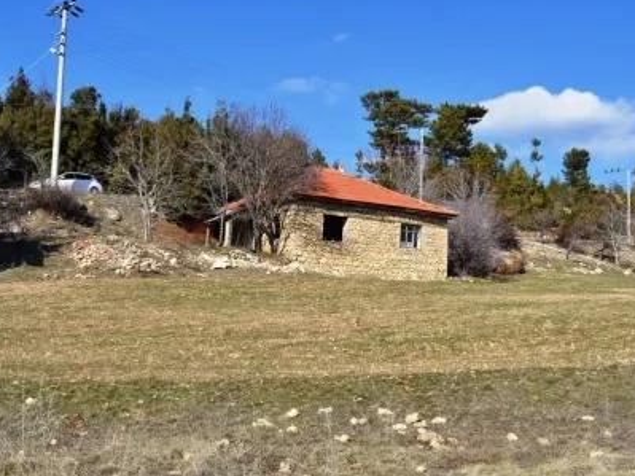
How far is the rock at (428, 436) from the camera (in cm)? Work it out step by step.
Opposite edges: (417, 435), (442, 440)
Real span ≈ 22.6 cm
Span in pixels = sqrt((442 - 417)^2 + (440 - 435)^2) = 25 px
Focal length ≈ 870 px
Distance = focal length * real span / span in pixels = 870 * 22.6 / 25 = 786.5 cm
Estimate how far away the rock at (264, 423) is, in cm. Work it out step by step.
Opposite edges: (251, 423), (274, 425)
Real span ≈ 21.3 cm
Span in pixels = sqrt((274 - 251)^2 + (425 - 423)^2) = 23 px
Distance = focal length * real span / span in pixels = 870 * 21.3 / 23 = 805.7 cm
